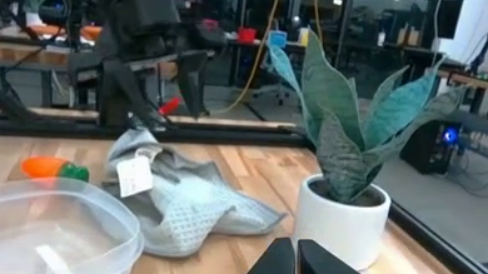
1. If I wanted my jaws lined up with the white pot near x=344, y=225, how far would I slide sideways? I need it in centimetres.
I'd say 6.9 cm to the right.
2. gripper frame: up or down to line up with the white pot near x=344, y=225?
It's down in the gripper's frame.
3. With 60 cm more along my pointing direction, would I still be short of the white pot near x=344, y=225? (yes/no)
no
